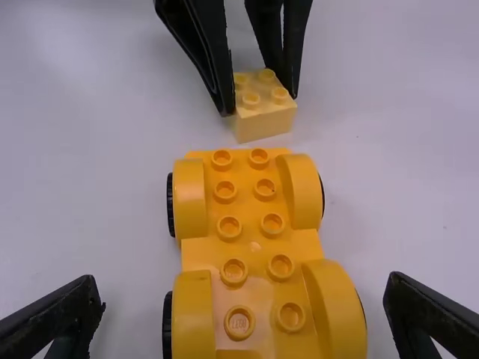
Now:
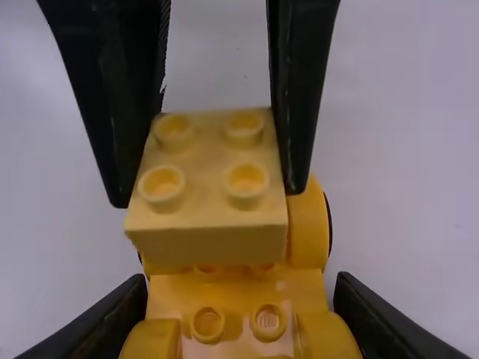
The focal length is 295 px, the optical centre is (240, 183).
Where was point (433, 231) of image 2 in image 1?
[418, 237]
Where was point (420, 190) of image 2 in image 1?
[411, 203]
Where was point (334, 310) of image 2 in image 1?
on the gripper
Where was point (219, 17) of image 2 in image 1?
[246, 31]
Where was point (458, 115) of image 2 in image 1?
[448, 142]
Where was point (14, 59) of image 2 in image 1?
[60, 51]
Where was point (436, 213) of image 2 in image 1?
[422, 223]
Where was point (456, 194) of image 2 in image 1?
[439, 209]
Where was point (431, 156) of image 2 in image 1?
[422, 175]
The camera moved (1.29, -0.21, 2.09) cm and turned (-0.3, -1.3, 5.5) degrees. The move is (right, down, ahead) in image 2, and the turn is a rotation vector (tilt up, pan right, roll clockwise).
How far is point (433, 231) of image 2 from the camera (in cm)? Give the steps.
Same point in image 1: (418, 237)
Lens distortion: small
Corrected for the turn = (418, 237) rotated by (0.3, 1.3, -5.5) degrees = (431, 218)
Disparity in y = 218 − 231 = -13 px
Pixels from centre = 218 − 183 = 35 px
Depth = (focal length × move down − pixels from centre × move ahead) / disparity = (295 × (-0.21) − 35 × 2.09) / (-13) = (-61.95 − 73.15) / (-13) = -135.1 / (-13) = 10.4 cm
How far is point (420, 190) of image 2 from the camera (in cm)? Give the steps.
Same point in image 1: (411, 203)
Lens distortion: small
Corrected for the turn = (411, 203) rotated by (0.3, 1.3, -5.5) degrees = (421, 185)
Disparity in y = 185 − 190 = -5 px, too small to triangulate
Estimated depth ≈ 12.4 cm
